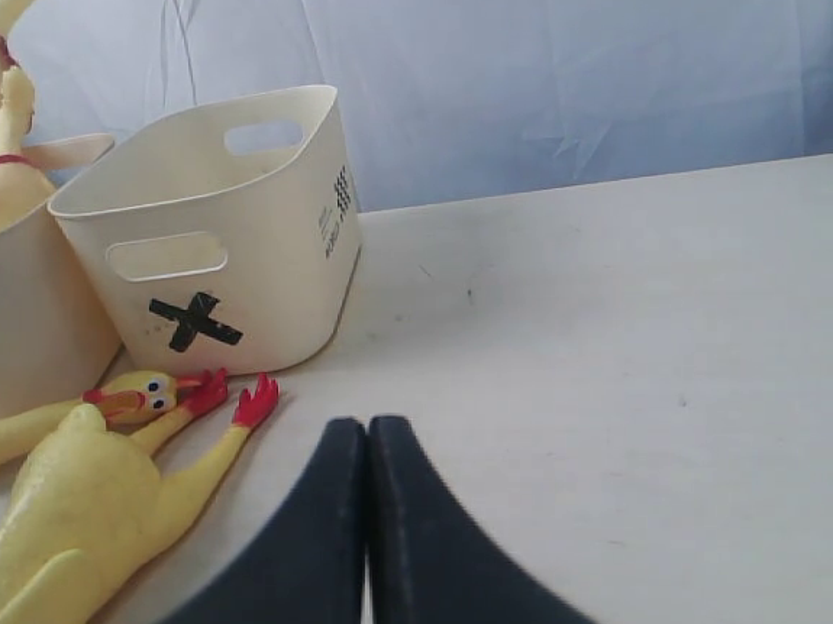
> The yellow rubber chicken seen at <94, 511> is on the left or the right of the end effector?
left
> Advance the TCP 5 inches along its approach direction: would it remain short of the yellow rubber chicken seen at <94, 511>? Reply YES or NO.
YES
